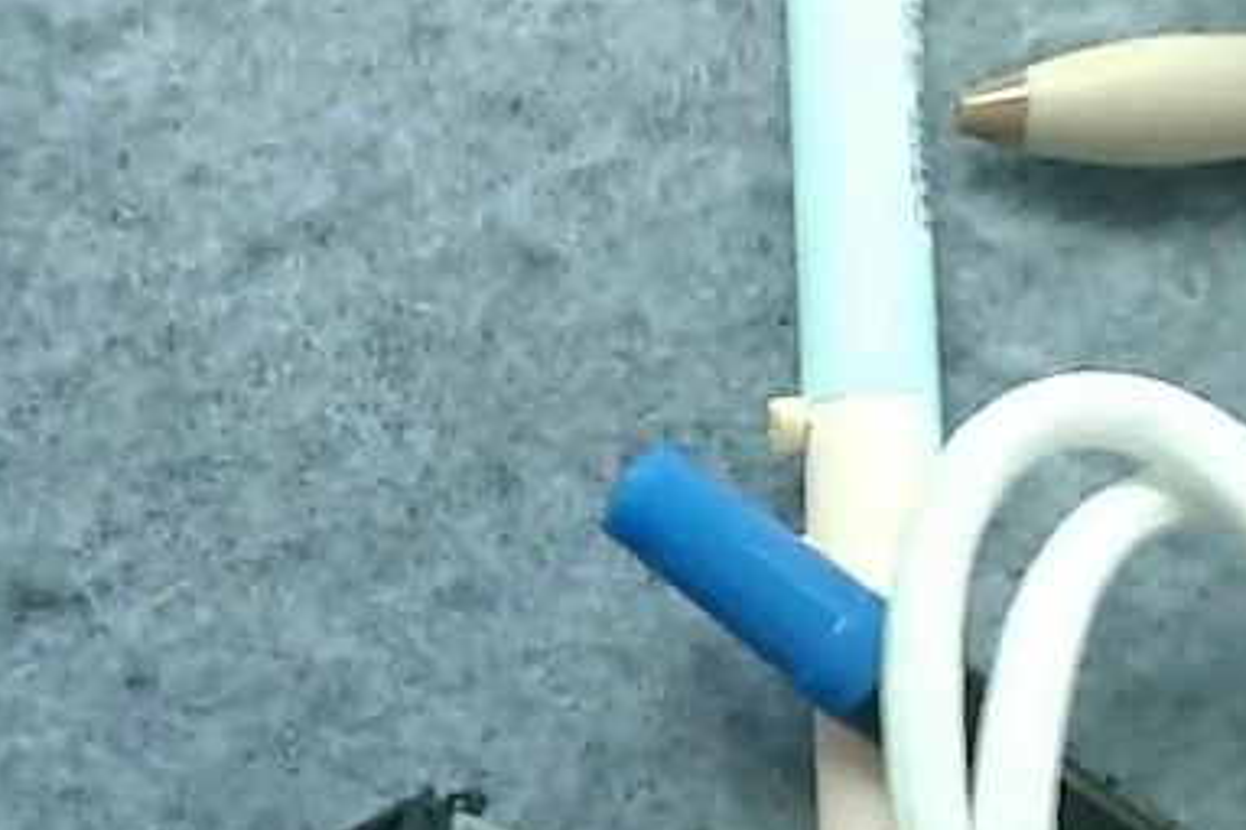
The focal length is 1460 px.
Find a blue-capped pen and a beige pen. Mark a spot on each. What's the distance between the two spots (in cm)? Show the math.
Blue-capped pen: at (746, 581), depth: about 11.9 cm
Beige pen: at (1150, 99), depth: about 13.2 cm
Gap in the image plane: about 5.8 cm
Depth gap = 13.2 - 11.9 = 1.3 cm
Straight-line distance = sqrt(gap in the image plane^2 + depth gap^2) = sqrt(5.8^2 + 1.3^2) = 5.9 cm
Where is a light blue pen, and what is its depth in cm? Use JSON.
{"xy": [857, 128], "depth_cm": 13.0}
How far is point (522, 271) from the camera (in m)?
0.145
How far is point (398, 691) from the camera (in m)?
0.142
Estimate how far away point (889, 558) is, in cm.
12.6
